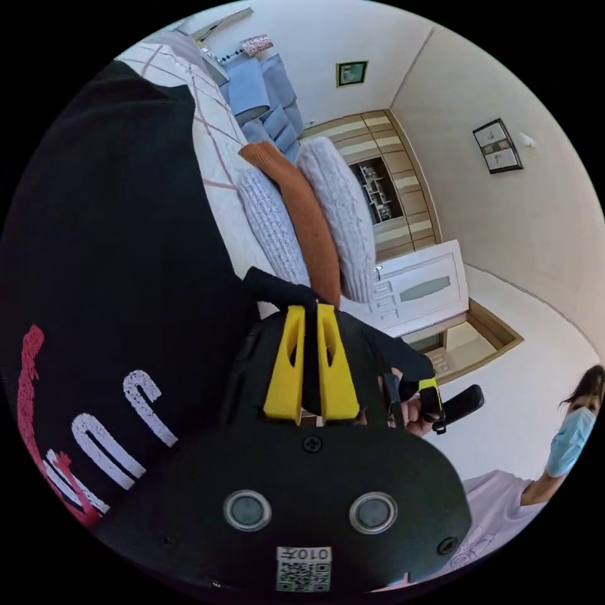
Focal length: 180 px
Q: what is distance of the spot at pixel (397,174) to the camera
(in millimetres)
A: 2527 mm
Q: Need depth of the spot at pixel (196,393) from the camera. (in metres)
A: 0.108 m
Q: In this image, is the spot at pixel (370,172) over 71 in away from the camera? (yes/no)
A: Yes
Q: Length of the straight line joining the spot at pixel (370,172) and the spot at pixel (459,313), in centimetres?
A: 309.5 cm
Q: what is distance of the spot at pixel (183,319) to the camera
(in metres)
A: 0.118 m
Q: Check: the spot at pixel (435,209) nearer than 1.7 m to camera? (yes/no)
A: No
